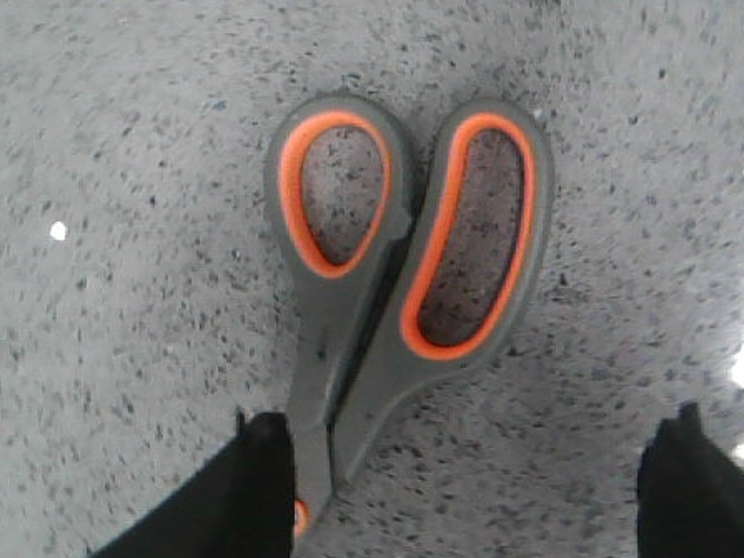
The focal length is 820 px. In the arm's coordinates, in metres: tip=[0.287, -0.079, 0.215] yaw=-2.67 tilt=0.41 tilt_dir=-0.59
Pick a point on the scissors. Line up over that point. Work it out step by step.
Scissors: at (365, 353)
Spot straight below the gripper: (538, 368)
Offset right in the image ≈ -0.045 m
Offset up in the image ≈ 0.003 m
Image right, in the arm's axes = (cos(yaw), sin(yaw)) = (cos(-2.67), sin(-2.67)) = (-0.891, -0.454)
Image up, in the arm's axes = (-sin(yaw), cos(yaw)) = (0.454, -0.891)
Move = offset right × image right + offset up × image up = -0.045 × (-0.891, -0.454) + 0.003 × (0.454, -0.891) = (0.041, 0.018) m
Goal = tip + move = (0.287, -0.079) + (0.041, 0.018) = (0.328, -0.061) m
Distance to move = √(0.041² + 0.018²) = 0.045 m
Already lined up (within 0.02 m)? 0.045 ≥ 0.02, so no
